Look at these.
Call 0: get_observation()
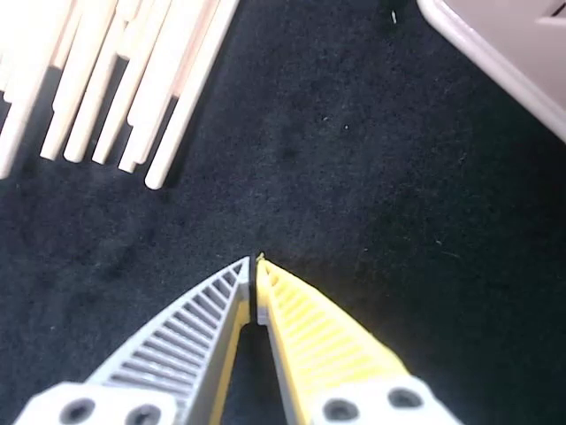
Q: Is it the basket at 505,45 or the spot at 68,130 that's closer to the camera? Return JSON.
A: {"estimate": "basket at 505,45"}
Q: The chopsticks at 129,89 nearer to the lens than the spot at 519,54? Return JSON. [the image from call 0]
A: {"estimate": false}
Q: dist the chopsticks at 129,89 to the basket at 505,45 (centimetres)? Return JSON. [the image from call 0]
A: {"estimate_cm": 14.1}
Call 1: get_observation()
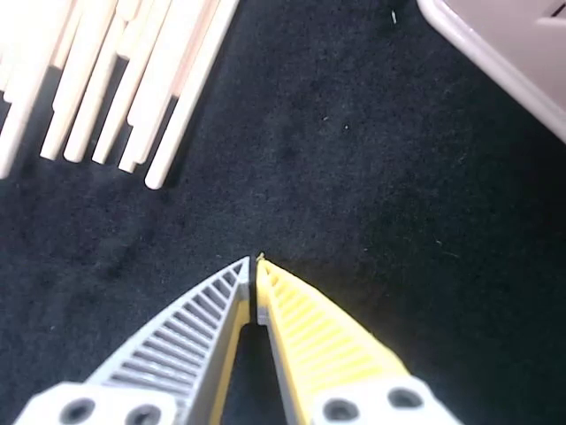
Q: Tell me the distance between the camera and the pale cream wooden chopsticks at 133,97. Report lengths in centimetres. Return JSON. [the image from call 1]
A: {"estimate_cm": 16.2}
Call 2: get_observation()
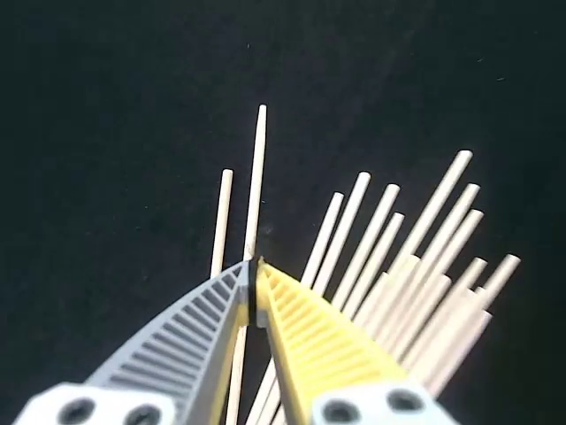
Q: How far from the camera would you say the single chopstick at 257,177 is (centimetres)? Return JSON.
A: {"estimate_cm": 22.1}
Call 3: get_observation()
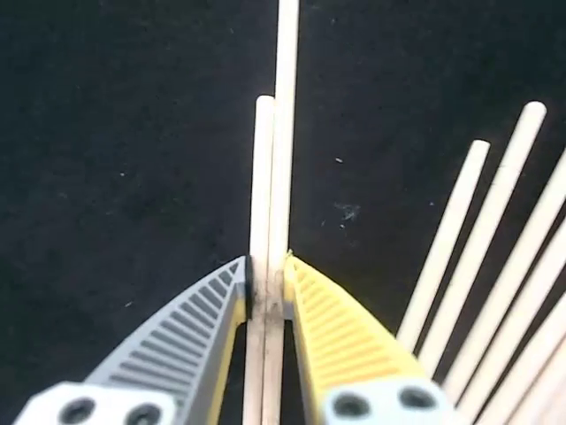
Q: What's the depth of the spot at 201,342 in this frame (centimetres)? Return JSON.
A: {"estimate_cm": 9.4}
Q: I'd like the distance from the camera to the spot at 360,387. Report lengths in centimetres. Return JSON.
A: {"estimate_cm": 7.7}
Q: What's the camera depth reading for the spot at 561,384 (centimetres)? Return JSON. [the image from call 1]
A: {"estimate_cm": 13.6}
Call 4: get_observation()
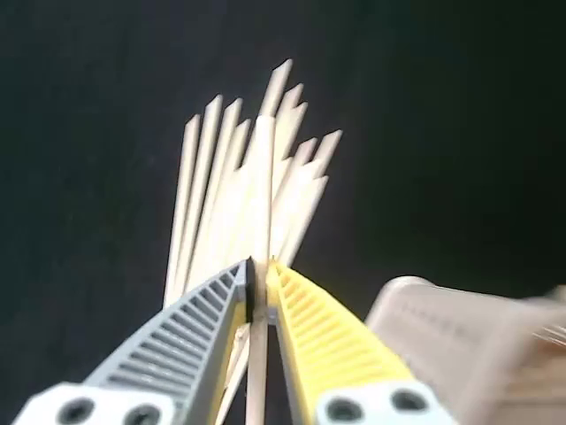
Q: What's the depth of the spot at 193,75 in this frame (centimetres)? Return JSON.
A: {"estimate_cm": 30.9}
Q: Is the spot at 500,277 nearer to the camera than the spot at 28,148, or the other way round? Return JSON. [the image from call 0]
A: {"estimate": "spot at 500,277"}
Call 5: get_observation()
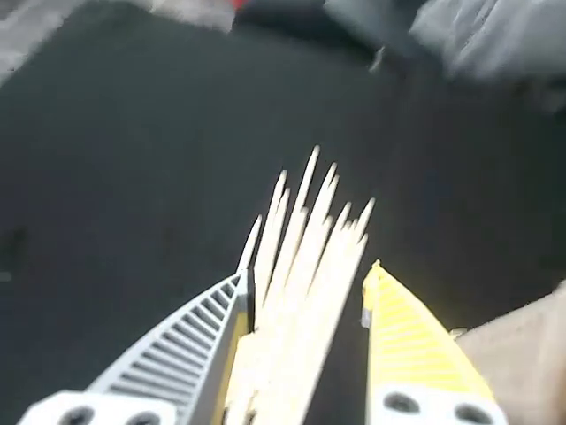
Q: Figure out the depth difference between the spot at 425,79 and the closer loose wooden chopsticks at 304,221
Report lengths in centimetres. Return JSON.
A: {"estimate_cm": 5.1}
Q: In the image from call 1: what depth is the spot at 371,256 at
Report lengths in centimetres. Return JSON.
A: {"estimate_cm": 14.6}
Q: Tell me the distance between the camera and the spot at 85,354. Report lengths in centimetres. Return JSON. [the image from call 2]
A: {"estimate_cm": 21.4}
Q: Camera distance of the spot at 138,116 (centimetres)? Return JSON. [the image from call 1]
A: {"estimate_cm": 16.2}
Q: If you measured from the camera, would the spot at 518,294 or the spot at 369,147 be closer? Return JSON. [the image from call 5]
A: {"estimate": "spot at 518,294"}
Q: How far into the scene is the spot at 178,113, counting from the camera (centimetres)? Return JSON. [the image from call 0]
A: {"estimate_cm": 15.6}
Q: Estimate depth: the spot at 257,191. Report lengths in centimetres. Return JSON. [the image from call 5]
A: {"estimate_cm": 33.7}
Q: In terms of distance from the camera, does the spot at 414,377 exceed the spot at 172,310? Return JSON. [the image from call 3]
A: {"estimate": false}
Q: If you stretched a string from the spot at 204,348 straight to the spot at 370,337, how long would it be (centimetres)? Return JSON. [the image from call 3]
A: {"estimate_cm": 3.8}
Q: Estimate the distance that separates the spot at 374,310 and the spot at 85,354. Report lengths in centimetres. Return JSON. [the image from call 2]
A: {"estimate_cm": 15.6}
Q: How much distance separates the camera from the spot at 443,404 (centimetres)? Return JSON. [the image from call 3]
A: {"estimate_cm": 7.3}
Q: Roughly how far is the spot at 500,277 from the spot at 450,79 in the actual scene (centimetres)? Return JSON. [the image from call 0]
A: {"estimate_cm": 7.2}
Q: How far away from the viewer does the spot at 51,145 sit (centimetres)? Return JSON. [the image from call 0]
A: {"estimate_cm": 16.7}
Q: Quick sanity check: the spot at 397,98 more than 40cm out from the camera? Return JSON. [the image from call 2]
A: {"estimate": false}
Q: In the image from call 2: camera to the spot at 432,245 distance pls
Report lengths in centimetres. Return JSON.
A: {"estimate_cm": 22.1}
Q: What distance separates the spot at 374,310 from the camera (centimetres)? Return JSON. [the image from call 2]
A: {"estimate_cm": 21.8}
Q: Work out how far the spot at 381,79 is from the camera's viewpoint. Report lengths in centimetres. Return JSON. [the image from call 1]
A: {"estimate_cm": 14.7}
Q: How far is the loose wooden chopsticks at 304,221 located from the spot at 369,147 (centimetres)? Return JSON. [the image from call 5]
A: {"estimate_cm": 8.9}
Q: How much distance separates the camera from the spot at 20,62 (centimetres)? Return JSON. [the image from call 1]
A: {"estimate_cm": 16.4}
